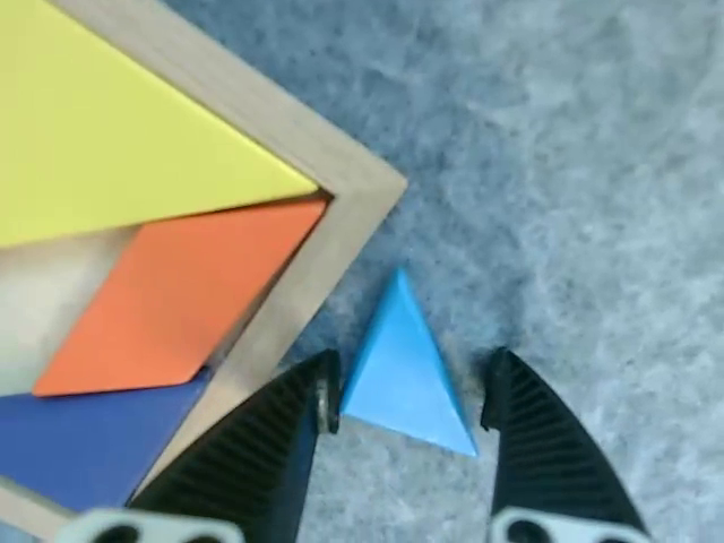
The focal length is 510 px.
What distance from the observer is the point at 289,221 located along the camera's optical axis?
96 millimetres

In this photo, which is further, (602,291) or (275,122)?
(602,291)

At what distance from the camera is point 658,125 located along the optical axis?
0.100 meters

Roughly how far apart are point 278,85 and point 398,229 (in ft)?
0.118

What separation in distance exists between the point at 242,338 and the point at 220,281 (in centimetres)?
1.4

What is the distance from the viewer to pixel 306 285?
10.2cm

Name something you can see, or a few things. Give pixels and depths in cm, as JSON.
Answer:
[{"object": "small light blue triangle", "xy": [403, 371], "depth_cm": 10.7}]

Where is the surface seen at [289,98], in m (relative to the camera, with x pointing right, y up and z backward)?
(-0.015, 0.031, -0.090)

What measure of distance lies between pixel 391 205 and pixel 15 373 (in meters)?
0.093

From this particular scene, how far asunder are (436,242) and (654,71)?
0.171 ft

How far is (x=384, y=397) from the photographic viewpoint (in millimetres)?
109

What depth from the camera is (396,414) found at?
0.360 feet

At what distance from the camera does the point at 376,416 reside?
111 mm

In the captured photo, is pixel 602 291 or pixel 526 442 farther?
pixel 602 291

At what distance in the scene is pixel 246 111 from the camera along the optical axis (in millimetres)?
90

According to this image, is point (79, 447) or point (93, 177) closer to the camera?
point (93, 177)

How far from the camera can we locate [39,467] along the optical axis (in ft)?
0.380

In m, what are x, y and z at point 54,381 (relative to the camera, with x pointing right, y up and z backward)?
(-0.067, -0.023, -0.107)
